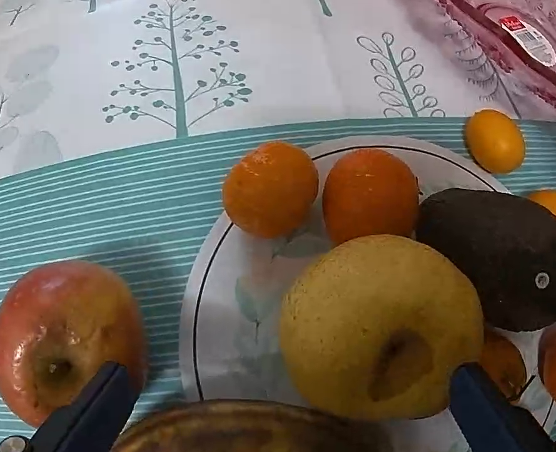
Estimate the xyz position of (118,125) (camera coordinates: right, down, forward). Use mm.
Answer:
(-87, -56, 194)

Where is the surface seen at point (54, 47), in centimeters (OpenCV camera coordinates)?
(-15.7, -12.9, 21.7)

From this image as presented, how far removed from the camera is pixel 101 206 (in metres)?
0.178

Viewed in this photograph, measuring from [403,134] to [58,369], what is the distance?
7.64 inches

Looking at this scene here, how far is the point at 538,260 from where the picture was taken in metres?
0.102

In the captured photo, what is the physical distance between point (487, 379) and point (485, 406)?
0.036ft

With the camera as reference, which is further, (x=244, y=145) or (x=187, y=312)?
(x=244, y=145)

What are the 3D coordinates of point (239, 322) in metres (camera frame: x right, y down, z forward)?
(-0.017, 0.041, 0.162)

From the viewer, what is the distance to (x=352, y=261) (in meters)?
0.117

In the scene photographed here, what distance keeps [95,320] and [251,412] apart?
0.063 meters

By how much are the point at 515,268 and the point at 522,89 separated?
0.596 feet

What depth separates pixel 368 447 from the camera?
0.412 ft

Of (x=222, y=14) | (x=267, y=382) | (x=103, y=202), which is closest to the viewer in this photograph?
(x=267, y=382)

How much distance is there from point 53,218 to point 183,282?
0.264ft

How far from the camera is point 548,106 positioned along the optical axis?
216 millimetres

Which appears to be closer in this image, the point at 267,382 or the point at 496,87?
the point at 267,382

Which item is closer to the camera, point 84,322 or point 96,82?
point 84,322

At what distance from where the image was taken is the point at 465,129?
202 mm

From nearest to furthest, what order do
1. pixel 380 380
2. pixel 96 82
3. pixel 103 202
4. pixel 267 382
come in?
1. pixel 380 380
2. pixel 267 382
3. pixel 103 202
4. pixel 96 82

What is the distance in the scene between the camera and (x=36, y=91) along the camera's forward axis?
0.203 metres

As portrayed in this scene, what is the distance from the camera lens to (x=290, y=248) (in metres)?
0.174

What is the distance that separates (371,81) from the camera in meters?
0.210

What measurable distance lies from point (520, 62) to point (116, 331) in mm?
205
